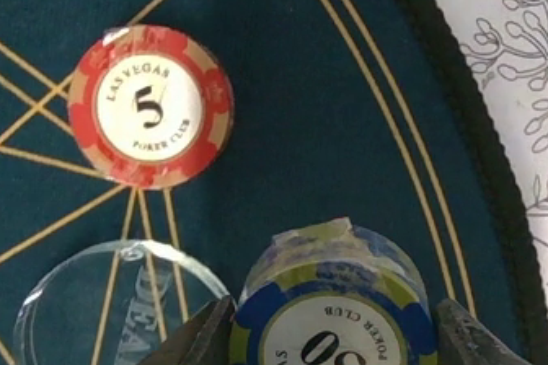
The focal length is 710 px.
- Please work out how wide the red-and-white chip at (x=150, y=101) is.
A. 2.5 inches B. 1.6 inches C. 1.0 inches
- B.
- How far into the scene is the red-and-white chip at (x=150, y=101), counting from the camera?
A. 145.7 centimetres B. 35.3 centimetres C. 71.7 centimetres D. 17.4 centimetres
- D.
